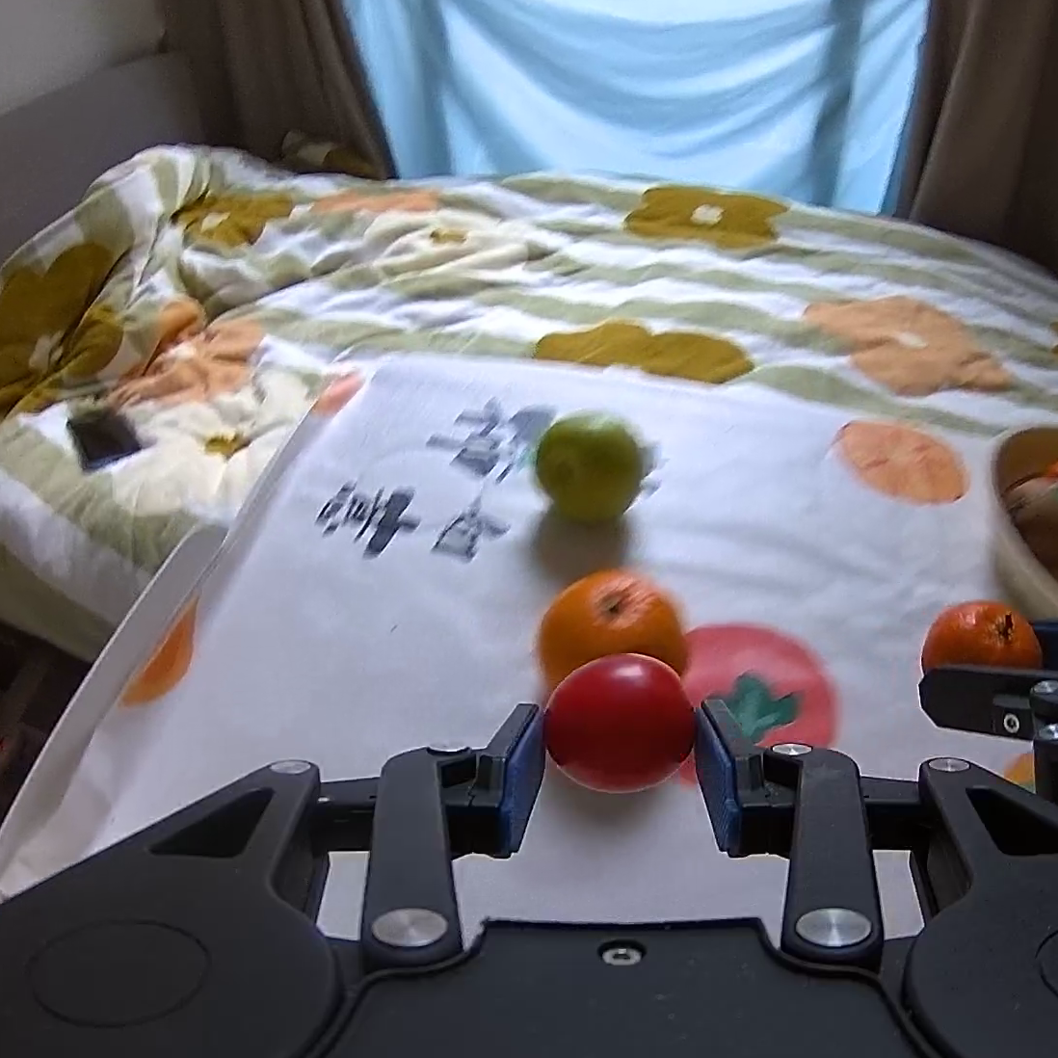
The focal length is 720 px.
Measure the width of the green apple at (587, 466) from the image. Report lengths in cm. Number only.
5.3

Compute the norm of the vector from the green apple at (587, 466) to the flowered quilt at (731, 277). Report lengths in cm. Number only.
75.6

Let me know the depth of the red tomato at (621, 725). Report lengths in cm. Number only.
13.9

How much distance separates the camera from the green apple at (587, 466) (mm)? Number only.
322

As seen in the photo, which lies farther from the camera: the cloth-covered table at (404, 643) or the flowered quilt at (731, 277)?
flowered quilt

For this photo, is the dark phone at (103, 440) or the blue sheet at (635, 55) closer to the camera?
dark phone

